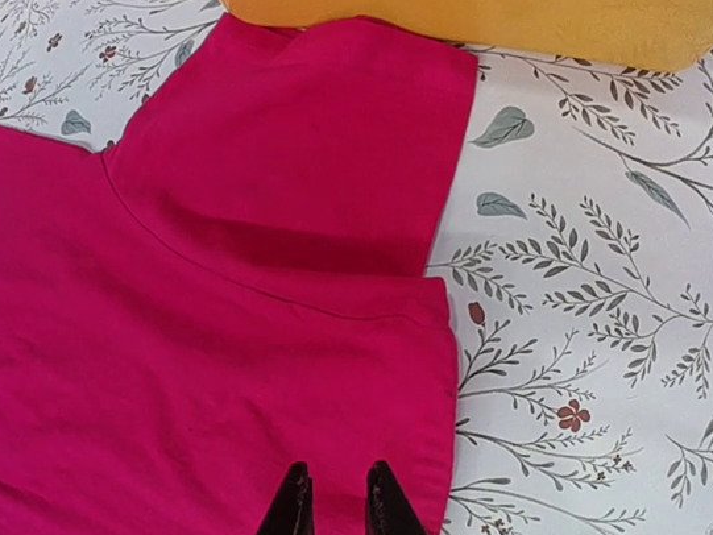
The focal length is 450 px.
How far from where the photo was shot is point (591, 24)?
15.9 centimetres

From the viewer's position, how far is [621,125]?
0.616 feet

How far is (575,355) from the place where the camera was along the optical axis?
0.176m

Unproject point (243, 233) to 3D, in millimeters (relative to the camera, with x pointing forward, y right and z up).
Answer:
(203, -52, 15)

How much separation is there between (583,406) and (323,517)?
5.72 inches

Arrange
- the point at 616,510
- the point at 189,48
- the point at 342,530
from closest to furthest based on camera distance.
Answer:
the point at 342,530 < the point at 616,510 < the point at 189,48

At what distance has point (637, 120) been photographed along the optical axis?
0.613 ft

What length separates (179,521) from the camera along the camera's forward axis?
185 millimetres

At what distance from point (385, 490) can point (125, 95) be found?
0.857 feet

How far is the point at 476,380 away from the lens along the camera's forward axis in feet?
0.595

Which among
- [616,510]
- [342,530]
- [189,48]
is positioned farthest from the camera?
[189,48]

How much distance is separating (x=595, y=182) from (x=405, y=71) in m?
0.103

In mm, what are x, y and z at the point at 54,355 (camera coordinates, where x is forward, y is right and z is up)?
(211, -169, -52)

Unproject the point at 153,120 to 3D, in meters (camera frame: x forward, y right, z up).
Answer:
(0.219, -0.110, 0.080)

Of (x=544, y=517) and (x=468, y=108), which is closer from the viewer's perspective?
(x=544, y=517)

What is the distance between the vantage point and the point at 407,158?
199 mm

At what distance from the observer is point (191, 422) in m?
0.192

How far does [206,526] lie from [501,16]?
0.271 metres

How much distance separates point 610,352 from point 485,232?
0.078 metres

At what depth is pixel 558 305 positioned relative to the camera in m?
0.181

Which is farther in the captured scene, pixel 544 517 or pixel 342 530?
pixel 544 517
